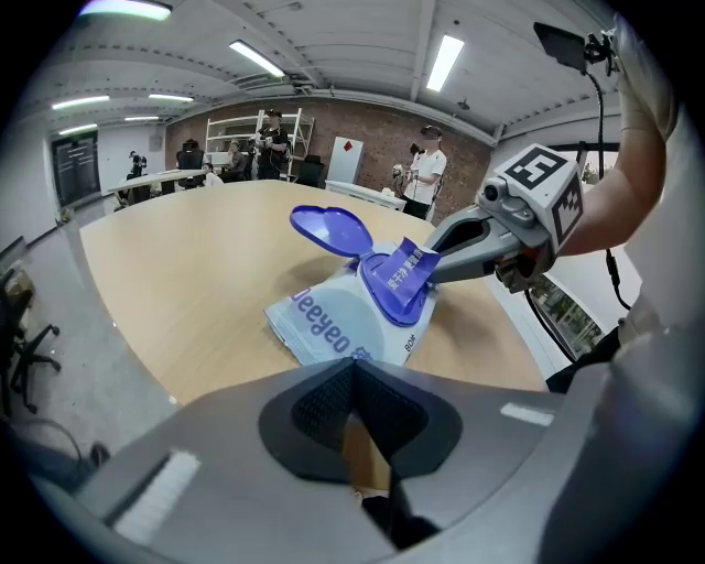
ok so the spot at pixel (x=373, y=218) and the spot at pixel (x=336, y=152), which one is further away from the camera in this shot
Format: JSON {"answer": "spot at pixel (x=336, y=152)"}
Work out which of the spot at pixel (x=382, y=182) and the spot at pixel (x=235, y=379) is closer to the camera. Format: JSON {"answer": "spot at pixel (x=235, y=379)"}
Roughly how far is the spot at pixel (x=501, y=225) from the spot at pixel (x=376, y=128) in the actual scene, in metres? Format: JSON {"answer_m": 4.19}
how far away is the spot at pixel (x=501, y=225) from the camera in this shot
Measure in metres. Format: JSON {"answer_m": 0.13}
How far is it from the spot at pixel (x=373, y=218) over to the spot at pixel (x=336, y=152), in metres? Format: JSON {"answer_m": 3.14}
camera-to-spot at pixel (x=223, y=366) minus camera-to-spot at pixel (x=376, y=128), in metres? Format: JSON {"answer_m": -2.73}
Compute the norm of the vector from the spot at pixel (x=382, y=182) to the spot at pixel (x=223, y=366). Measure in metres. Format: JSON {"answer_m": 4.08}
